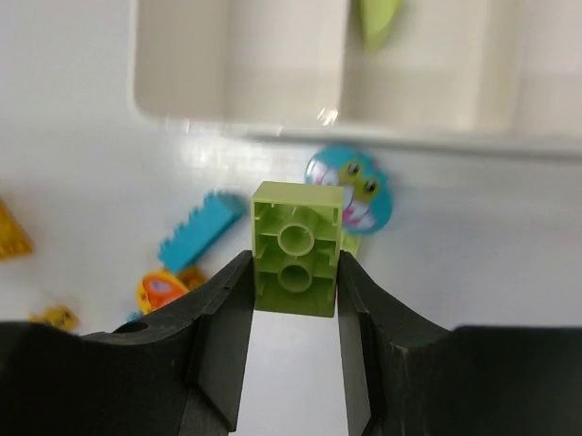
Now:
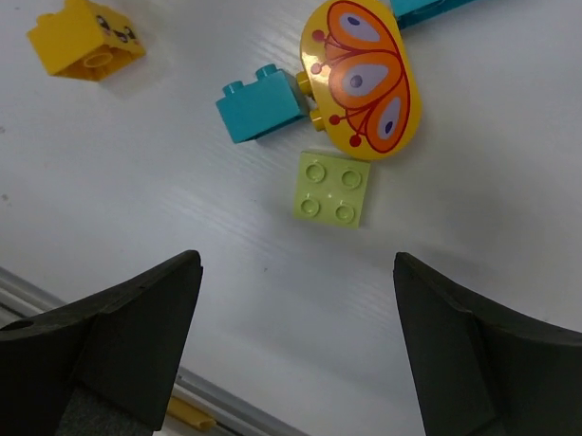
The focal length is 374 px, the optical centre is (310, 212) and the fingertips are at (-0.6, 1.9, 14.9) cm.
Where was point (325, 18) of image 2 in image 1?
[143, 287]
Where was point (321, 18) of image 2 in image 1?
[141, 288]
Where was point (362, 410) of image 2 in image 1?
out of view
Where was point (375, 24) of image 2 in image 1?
[167, 282]
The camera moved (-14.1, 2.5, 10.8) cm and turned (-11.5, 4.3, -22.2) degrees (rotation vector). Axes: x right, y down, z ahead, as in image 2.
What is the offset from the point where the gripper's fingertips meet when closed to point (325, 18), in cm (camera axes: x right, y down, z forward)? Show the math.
Same point in image 1: (143, 287)
Lens distortion: small
Corrected for the turn = (143, 287) rotated by (11.5, -4.3, 22.2) degrees = (107, 138)
Parallax in x = 107 - 325 = -218 px
Pixels from centre = 107 - 310 = -203 px
Depth = (focal length · move right - pixels from centre · move ahead) / parallax = (374 · (-14.1) - (-203) · 10.8) / (-218) = (-5273.4 - (-2192.4)) / (-218) = -3081 / (-218) = 14.1 cm
Right of the camera = (x - centre x) · depth / focal length = (325 - 310) · 14.1 / 374 = 0.6 cm
Down from the camera = (y - centre y) · depth / focal length = (18 - 212) · 14.1 / 374 = -7.3 cm
Offset = (right, down, depth) - fingertips = (0.6, -7.3, 14.1) - (-0.6, 1.9, 14.9) = (1.2, -9.2, -0.8) cm
Is that point where the fingertips would close? no
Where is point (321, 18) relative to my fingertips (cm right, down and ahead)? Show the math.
Same point in image 1: (141, 288)
Lens distortion: small
Corrected for the turn = (141, 288) rotated by (11.5, -4.3, 22.2) degrees = (105, 138)
Parallax in x = 105 - 321 = -216 px
Pixels from centre = 105 - 310 = -205 px
Depth = (focal length · move right - pixels from centre · move ahead) / parallax = (374 · (-14.1) - (-205) · 10.8) / (-216) = (-5273.4 - (-2214)) / (-216) = -3059.4 / (-216) = 14.2 cm
Right of the camera = (x - centre x) · depth / focal length = (321 - 310) · 14.2 / 374 = 0.4 cm
Down from the camera = (y - centre y) · depth / focal length = (18 - 212) · 14.2 / 374 = -7.4 cm
Offset = (right, down, depth) - fingertips = (0.4, -7.4, 14.2) - (-0.6, 1.9, 14.9) = (1.0, -9.3, -0.7) cm
Is that point where the fingertips would close? no
